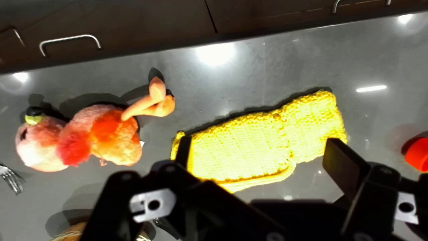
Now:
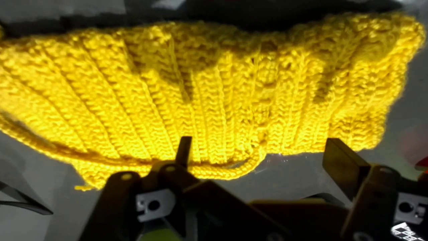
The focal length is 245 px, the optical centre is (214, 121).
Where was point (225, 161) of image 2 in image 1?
[276, 171]
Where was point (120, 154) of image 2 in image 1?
[224, 178]
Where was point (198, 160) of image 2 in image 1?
[262, 174]
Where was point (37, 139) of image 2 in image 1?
hidden
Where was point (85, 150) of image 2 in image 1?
[210, 178]
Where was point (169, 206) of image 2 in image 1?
on the gripper
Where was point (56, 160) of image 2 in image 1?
hidden
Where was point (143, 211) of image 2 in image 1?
on the gripper
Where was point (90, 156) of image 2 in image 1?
hidden
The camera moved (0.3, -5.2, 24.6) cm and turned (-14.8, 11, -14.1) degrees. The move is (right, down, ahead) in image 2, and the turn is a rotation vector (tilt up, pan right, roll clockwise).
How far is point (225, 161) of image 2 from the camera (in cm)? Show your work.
In image 1: (276, 171)
Lens distortion: small
Corrected for the turn = (276, 171) rotated by (14.8, -11, 14.1) degrees = (221, 114)
Parallax in y = 114 − 161 = -47 px
Pixels from centre = 114 − 121 = -7 px
Depth = (focal length × move down − pixels from centre × move ahead) ÷ parallax = (245 × (-5.2) − (-7) × 24.6) ÷ (-47) = (-1274 − (-172.2)) ÷ (-47) = -1101.8 ÷ (-47) = 23.4 cm
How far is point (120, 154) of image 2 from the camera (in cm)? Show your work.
In image 1: (224, 178)
Lens distortion: small
Corrected for the turn = (224, 178) rotated by (14.8, -11, 14.1) degrees = (171, 109)
Parallax in x = 171 − 120 = 51 px
Pixels from centre = 171 − 214 = -43 px
Depth = (focal length × move right − pixels from centre × move ahead) ÷ parallax = (245 × 0.3 − (-43) × 24.6) ÷ 51 = (73.5 − (-1057.8)) ÷ 51 = 1131.3 ÷ 51 = 22.2 cm
